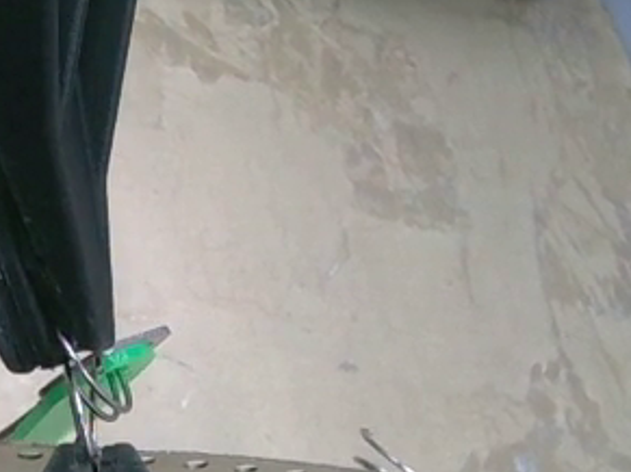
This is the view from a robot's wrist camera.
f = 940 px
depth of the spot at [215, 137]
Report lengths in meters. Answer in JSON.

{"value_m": 0.499}

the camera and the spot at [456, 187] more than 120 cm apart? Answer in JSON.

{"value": false}

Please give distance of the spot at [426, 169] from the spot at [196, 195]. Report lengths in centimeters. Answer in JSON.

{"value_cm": 16.1}

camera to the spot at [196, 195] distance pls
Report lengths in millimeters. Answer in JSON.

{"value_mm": 474}

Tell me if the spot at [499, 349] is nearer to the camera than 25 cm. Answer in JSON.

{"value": false}

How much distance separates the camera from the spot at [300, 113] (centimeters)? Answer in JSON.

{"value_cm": 54.2}

